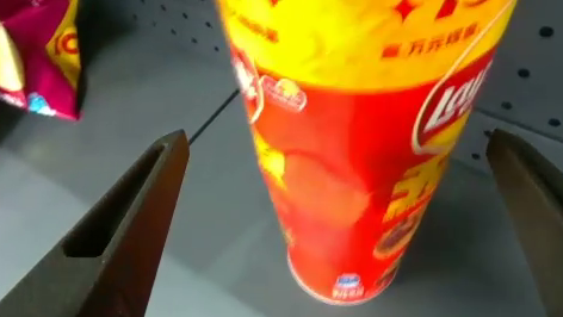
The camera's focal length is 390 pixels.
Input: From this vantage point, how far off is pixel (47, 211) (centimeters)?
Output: ~27.0 cm
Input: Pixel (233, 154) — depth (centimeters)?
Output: ~28.4 cm
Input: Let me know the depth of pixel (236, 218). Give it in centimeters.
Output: ~25.3 cm
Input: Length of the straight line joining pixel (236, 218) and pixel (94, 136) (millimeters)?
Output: ~138 mm
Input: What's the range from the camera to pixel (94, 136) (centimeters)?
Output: ~30.6 cm
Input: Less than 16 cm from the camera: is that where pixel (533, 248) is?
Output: yes
